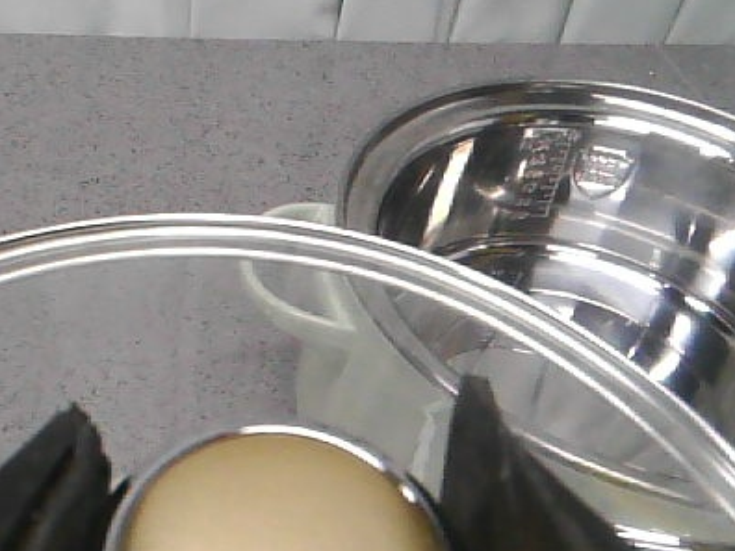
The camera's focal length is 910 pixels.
Please report the distance between the lens and the spot at (x=90, y=301). Answer in a sentence.
Answer:
Looking through the camera, the spot at (x=90, y=301) is about 48.2cm away.
I want to know how far the spot at (x=242, y=102) is from the camera. Answer in a sentence.
Answer:
Relative to the camera, the spot at (x=242, y=102) sits at a depth of 65.1cm.
Give me the depth of the spot at (x=164, y=479). Answer in a sentence.
Answer:
The depth at the spot at (x=164, y=479) is 10.3cm.
How far is the spot at (x=680, y=405) from me, looking through this camera? Answer in a sentence.
Answer:
The spot at (x=680, y=405) appears at a camera distance of 19.8cm.
Where along the depth axis is the spot at (x=585, y=190), counting from the camera? Answer in a sentence.
Answer:
In this image, the depth of the spot at (x=585, y=190) is roughly 46.0cm.
